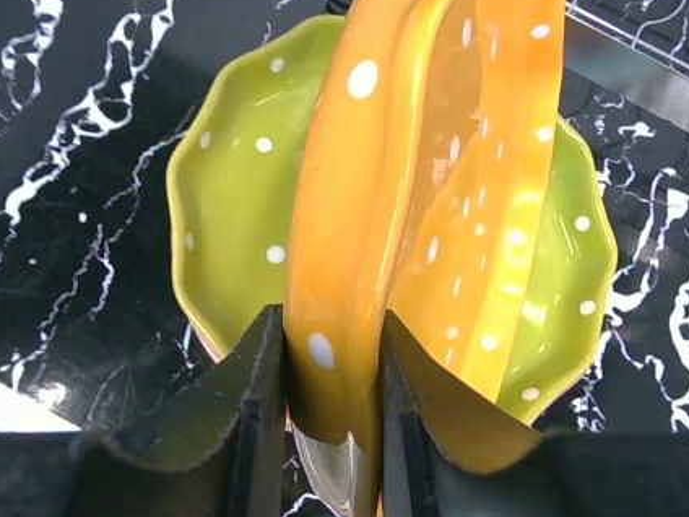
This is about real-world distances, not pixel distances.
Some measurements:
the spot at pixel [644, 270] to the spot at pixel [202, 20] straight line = 10.9 inches
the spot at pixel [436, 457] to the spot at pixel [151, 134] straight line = 11.3 inches
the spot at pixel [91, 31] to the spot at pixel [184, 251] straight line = 6.5 inches
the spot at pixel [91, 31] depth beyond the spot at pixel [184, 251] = 3.5 inches
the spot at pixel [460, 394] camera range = 3.7 inches
